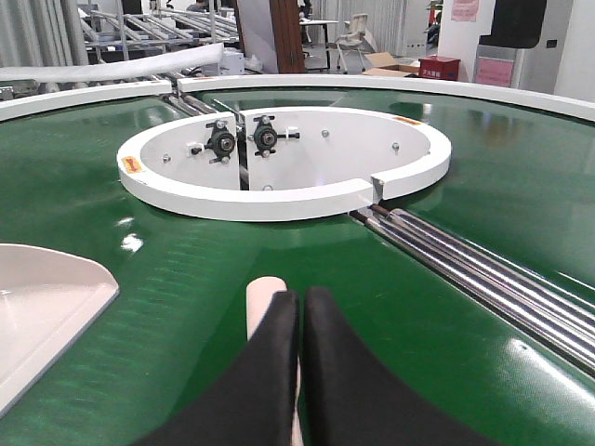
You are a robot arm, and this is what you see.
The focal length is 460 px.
**Question:** Along the viewing direction, how far away is the spot at pixel <104, 404>?
**Answer:** 14.8 in.

**Question:** The spot at pixel <588, 368> is how far from the camera?
**Answer:** 16.2 in.

**Question:** What's the distance from my viewpoint to the spot at pixel <235, 291>?
**Answer:** 20.4 in.

**Question:** how far the spot at pixel <588, 368> from the spot at pixel <235, 291>
**Answer:** 13.8 in.

**Question:** I'd like the distance from the camera to the spot at pixel <508, 98>.
**Answer:** 55.9 in.

**Question:** Tell me how far into the scene the spot at pixel <428, 181> sits, measured from the camera.
**Answer:** 30.3 in.

